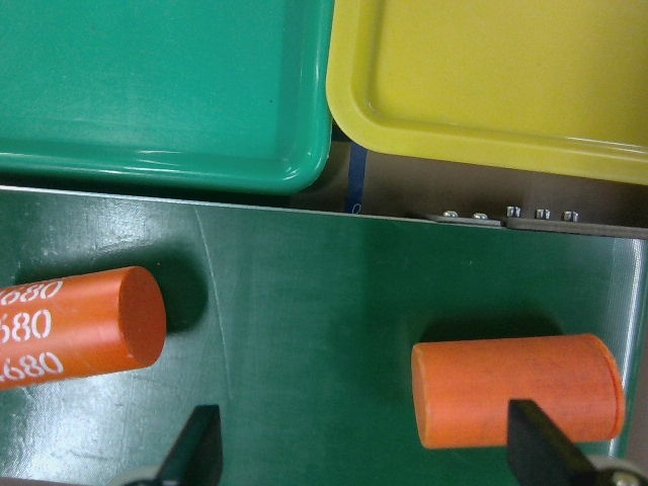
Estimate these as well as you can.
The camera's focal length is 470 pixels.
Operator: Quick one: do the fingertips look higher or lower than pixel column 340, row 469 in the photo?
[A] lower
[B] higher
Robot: [B] higher
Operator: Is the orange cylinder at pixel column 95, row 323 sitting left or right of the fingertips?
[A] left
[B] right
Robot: [A] left
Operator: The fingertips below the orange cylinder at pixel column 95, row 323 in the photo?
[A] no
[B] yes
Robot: [B] yes
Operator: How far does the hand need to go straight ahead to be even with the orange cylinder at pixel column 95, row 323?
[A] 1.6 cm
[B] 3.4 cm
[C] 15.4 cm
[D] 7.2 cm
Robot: [B] 3.4 cm
